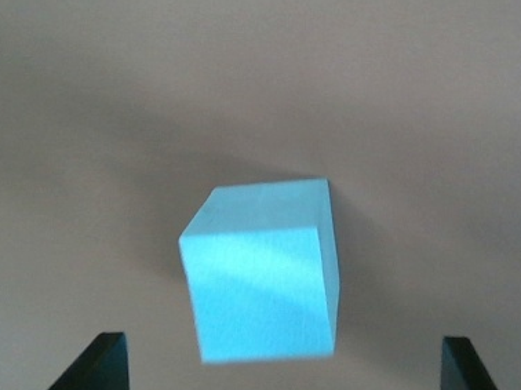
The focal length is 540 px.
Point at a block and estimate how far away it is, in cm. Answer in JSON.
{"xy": [258, 247], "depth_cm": 21.5}
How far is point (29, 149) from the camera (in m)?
0.270
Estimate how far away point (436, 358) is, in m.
0.296
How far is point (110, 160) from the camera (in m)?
0.270
